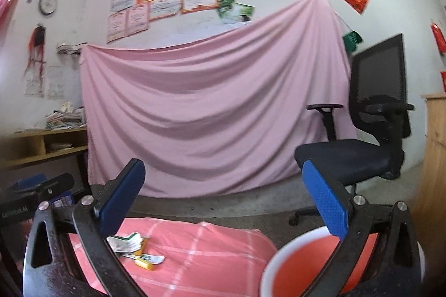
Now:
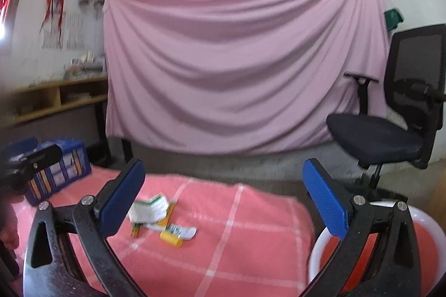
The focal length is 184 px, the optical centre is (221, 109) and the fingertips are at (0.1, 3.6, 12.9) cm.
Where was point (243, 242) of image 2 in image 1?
[202, 265]
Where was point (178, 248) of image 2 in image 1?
[149, 270]
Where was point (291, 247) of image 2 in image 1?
[243, 269]
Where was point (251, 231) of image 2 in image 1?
[209, 257]
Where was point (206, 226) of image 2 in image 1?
[172, 255]
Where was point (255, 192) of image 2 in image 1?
[215, 228]
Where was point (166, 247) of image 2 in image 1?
[139, 270]
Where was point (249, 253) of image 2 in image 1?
[205, 273]
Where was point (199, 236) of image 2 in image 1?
[166, 262]
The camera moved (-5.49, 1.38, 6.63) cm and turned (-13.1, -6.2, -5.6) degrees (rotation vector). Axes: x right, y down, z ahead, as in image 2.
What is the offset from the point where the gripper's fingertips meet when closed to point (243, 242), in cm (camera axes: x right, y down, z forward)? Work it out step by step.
Same point in image 1: (202, 265)
Lens distortion: too large to triangulate
Depth: about 18.9 cm
Right of the camera: about 2.8 cm
Down from the camera: about 17.2 cm
Offset = (right, down, depth) - fingertips = (2.8, 17.2, 18.9) - (0.1, 3.6, 12.9) = (2.7, 13.6, 6.0) cm
Would closing now pinch that exact spot? no
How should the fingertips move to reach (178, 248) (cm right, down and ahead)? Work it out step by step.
Same point in image 1: (149, 270)
Lens distortion: too large to triangulate
Depth: about 17.6 cm
Right of the camera: about -5.4 cm
Down from the camera: about 17.3 cm
Offset = (right, down, depth) - fingertips = (-5.4, 17.3, 17.6) - (0.1, 3.6, 12.9) = (-5.5, 13.7, 4.7) cm
Would closing now pinch that exact spot? no
